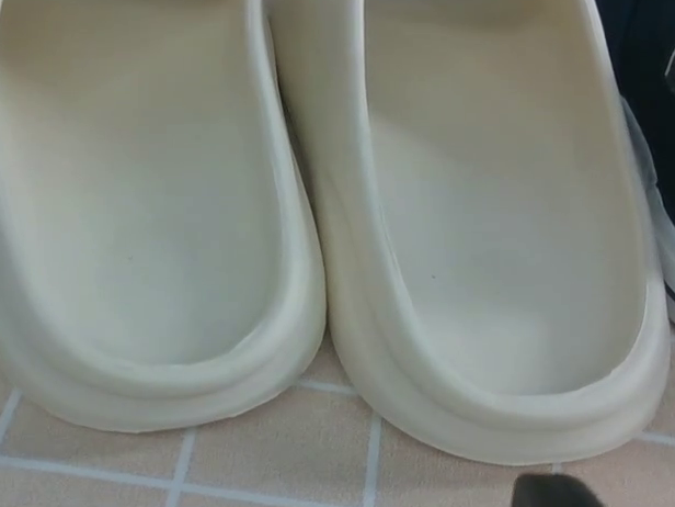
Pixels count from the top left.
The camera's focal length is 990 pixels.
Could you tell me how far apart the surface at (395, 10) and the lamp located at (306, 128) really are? The camera can't see the lamp from here.
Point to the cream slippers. (306, 171)
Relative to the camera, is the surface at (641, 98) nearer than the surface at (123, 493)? No
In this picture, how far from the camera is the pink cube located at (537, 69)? I can't find the pink cube in this picture.
